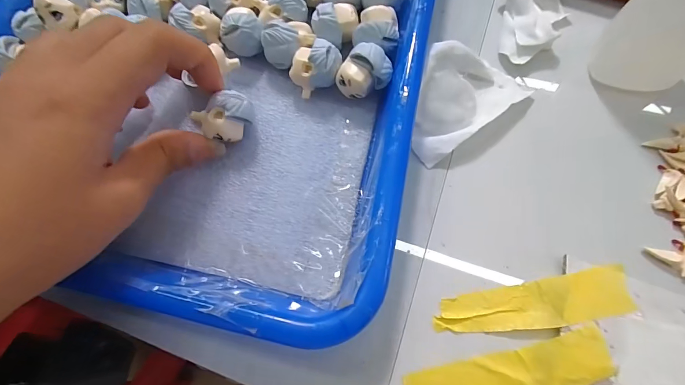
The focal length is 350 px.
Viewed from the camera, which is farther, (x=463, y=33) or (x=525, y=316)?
(x=463, y=33)

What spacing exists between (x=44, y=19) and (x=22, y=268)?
156 mm

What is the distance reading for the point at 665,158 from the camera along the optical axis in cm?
17.0

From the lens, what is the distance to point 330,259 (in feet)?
0.517

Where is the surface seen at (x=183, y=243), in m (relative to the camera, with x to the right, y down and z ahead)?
(-0.075, 0.024, 0.164)

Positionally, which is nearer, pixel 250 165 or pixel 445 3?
pixel 250 165

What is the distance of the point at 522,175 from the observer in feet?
0.586

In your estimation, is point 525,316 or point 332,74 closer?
point 525,316

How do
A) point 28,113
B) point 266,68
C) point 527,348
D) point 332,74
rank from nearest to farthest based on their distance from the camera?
point 28,113
point 527,348
point 332,74
point 266,68

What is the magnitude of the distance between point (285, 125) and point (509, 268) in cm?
13.2

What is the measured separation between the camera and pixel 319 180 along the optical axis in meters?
0.172

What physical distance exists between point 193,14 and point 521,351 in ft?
0.758

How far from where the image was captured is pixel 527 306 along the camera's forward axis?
15.2cm

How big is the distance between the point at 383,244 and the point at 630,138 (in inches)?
5.75

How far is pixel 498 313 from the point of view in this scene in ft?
0.499

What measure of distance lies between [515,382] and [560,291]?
0.144 feet

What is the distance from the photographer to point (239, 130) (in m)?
0.176

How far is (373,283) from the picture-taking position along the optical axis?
0.134 metres

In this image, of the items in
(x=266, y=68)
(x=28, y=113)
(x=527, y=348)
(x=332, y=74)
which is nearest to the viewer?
(x=28, y=113)

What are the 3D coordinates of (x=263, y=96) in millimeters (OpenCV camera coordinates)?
(-44, -53, 193)

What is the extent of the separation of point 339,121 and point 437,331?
11.2 centimetres

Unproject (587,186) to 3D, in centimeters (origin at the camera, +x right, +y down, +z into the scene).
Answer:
(12.4, -0.3, 17.4)

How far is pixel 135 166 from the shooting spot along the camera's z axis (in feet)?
0.465
